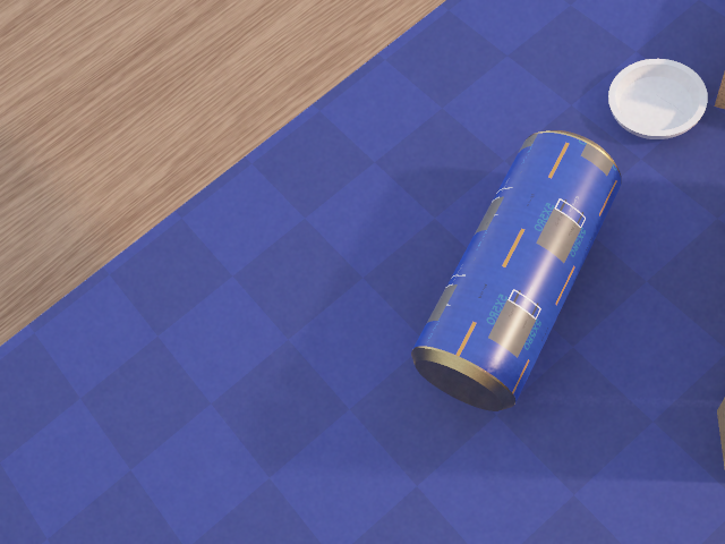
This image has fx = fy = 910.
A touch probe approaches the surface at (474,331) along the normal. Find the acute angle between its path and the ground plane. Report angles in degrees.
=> 88
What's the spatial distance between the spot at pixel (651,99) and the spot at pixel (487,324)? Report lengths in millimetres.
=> 184
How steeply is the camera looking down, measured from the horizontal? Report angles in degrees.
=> 62
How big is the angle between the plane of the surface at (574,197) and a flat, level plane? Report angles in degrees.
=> 31
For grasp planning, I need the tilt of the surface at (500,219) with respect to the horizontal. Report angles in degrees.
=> 32
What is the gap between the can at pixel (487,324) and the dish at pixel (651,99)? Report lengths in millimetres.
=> 38
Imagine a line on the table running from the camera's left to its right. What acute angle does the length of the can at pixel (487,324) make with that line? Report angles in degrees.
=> 61
